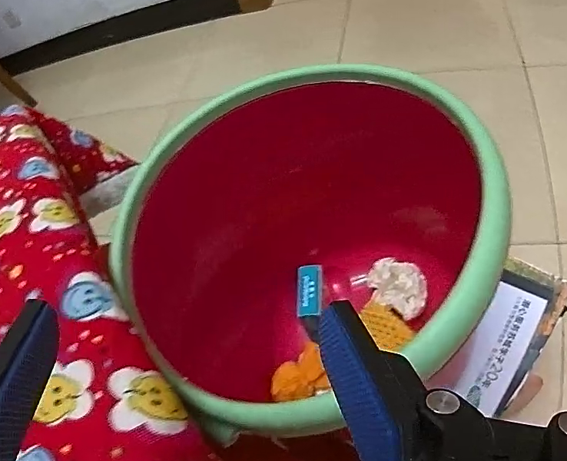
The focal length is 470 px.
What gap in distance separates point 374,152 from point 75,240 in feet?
0.74

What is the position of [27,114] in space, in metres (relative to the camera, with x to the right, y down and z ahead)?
(-0.270, -0.122, 0.441)

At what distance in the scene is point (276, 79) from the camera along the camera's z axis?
1.084ft

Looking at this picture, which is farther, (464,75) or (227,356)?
(464,75)

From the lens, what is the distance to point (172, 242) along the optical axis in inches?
13.51

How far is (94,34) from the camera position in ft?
5.84

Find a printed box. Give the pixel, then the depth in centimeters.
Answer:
(515,341), 40.5 centimeters

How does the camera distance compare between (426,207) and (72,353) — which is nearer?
(72,353)

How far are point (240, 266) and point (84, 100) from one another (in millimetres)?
1472

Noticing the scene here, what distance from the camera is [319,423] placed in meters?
0.20

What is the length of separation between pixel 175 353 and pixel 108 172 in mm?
315

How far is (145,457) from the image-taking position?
0.16 metres

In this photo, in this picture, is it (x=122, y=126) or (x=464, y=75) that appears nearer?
(x=464, y=75)

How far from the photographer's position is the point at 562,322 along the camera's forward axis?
0.65m

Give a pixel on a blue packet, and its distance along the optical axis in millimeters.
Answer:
(310, 289), 416 millimeters

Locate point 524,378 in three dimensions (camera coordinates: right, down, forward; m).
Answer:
(0.232, 0.141, 0.394)

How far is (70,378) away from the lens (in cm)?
20.0

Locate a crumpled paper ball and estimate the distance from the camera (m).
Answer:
[396,285], 0.441 m

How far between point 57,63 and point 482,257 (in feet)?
7.21

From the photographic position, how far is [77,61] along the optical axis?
1.85 m
